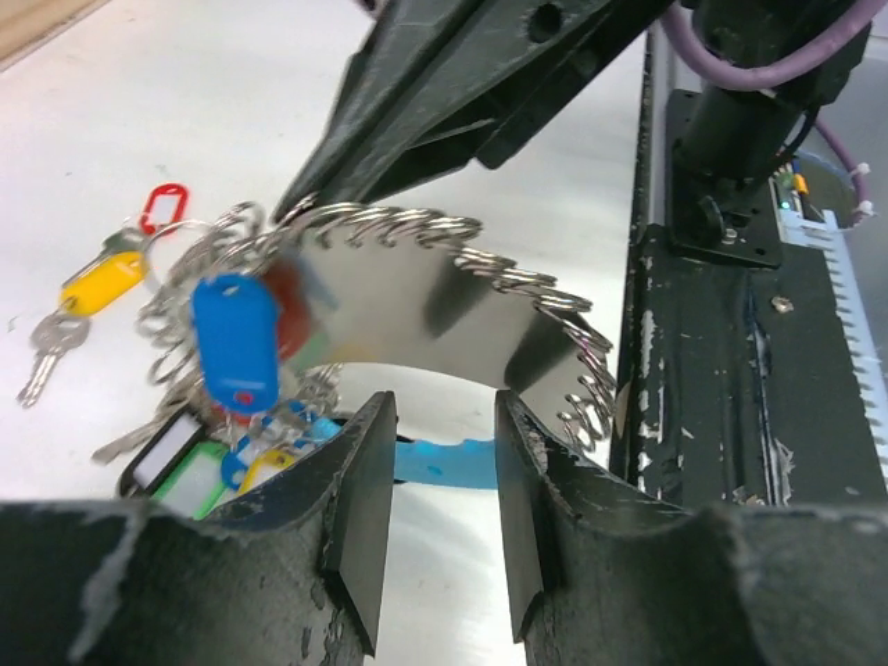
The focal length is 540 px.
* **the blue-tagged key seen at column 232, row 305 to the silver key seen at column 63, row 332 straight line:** 7.9 inches
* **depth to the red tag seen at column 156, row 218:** 13.0 inches
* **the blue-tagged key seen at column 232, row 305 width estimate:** 0.8 inches
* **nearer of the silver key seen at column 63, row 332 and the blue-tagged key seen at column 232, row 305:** The blue-tagged key
